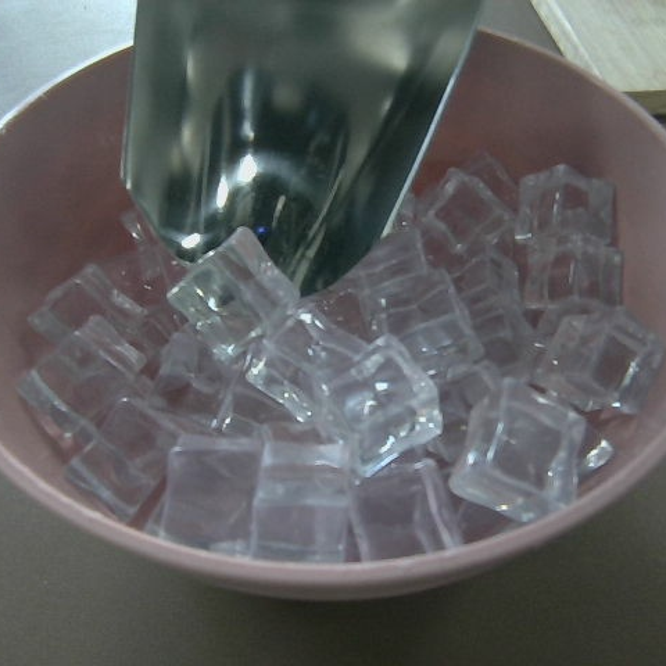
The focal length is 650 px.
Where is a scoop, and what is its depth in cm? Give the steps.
Location: (283, 117)
Edge pixels: (125, 146), (425, 146)
Span in the image = 425 − 125 = 300 px
Physical span ≈ 9.4 cm
Distance from the camera = focal length × physical span / span in the image = 650 × 9.4 / 300 = 20.4 cm
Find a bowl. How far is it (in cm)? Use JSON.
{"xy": [33, 204], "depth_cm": 20.4}
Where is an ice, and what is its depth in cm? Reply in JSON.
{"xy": [521, 426], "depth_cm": 16.9}
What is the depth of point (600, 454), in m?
0.161
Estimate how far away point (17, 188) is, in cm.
19.8
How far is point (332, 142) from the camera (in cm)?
19.7
